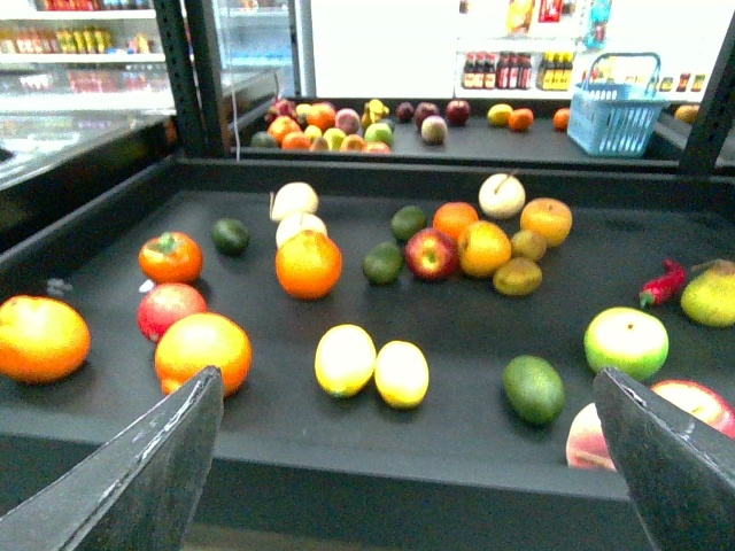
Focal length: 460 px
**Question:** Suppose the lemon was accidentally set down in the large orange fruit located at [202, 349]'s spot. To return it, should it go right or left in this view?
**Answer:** Right

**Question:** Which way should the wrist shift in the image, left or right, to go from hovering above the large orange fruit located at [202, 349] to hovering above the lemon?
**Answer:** Right

